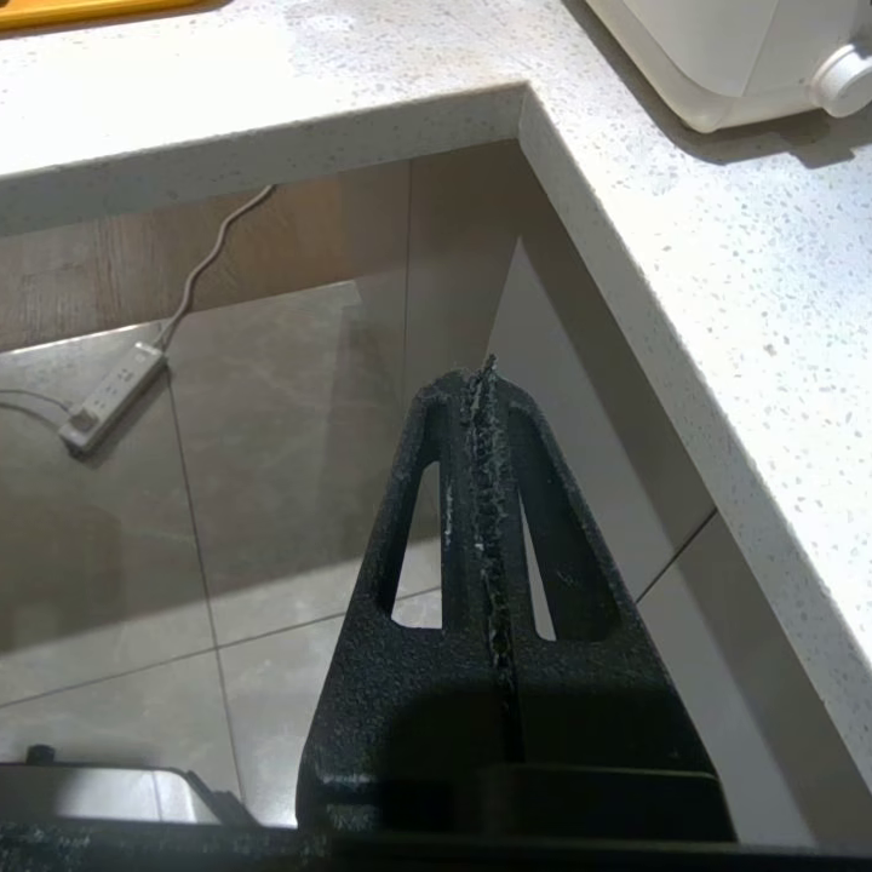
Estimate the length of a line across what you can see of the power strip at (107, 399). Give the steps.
True size ≈ 21.6 cm
Edge pixels: (68, 447), (152, 347)
Size in the image = √((152 - 68)² + (447 - 347)²) = 131 px
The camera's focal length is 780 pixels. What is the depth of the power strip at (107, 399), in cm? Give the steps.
Depth = focal length × true size / size in the image = 780 × 21.6 / 131 = 128.6 cm
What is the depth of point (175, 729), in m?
1.036
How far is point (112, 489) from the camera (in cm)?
120.2
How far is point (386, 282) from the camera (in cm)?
107.0
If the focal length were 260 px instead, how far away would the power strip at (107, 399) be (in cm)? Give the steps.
Depth = focal length × true size / size in the image = 260 × 21.6 / 131 = 42.9 cm
